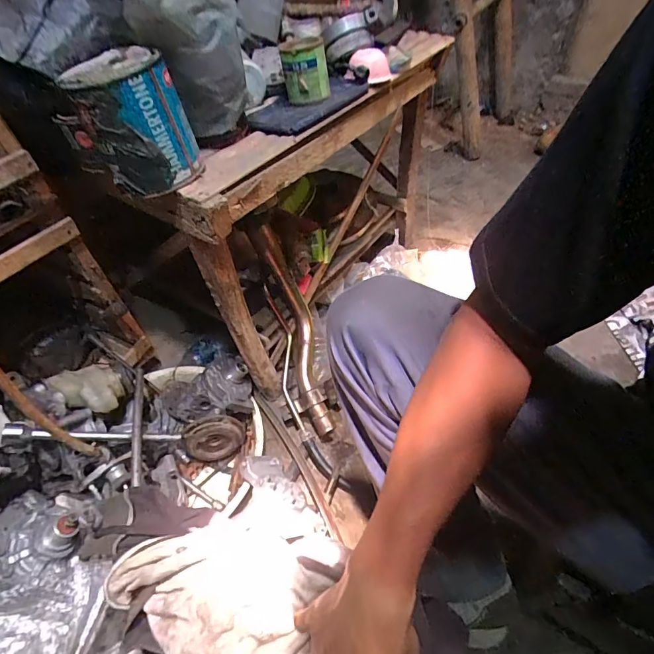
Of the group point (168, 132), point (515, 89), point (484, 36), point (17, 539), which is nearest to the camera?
point (168, 132)

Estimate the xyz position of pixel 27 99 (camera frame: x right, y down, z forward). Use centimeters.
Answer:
(-35.0, -26.6, 47.8)

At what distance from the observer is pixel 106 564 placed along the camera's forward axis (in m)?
0.586

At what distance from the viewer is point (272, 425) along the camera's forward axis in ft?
2.695

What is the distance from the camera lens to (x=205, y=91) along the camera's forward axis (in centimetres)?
48.1

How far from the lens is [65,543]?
0.593 metres

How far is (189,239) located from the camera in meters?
0.547

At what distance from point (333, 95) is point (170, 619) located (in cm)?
72.1

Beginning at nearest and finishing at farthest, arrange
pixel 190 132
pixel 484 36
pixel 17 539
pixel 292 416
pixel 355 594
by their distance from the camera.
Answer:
1. pixel 355 594
2. pixel 190 132
3. pixel 17 539
4. pixel 292 416
5. pixel 484 36

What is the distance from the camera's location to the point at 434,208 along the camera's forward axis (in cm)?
117.4

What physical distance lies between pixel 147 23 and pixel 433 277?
88.0cm

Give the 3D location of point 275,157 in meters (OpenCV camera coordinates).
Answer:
(-0.071, -0.230, 0.554)

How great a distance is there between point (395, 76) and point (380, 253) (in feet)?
1.447

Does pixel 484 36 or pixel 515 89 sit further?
pixel 515 89

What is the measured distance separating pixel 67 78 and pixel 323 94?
35.6 centimetres

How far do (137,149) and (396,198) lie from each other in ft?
2.452

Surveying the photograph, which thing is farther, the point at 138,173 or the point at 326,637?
the point at 138,173

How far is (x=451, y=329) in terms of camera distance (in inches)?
14.14

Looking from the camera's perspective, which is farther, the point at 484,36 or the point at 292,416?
the point at 484,36

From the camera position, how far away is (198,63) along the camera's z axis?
0.505 m

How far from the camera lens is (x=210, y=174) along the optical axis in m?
0.512

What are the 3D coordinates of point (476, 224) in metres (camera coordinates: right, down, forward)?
(0.450, -0.309, 1.225)

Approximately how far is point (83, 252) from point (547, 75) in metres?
1.614
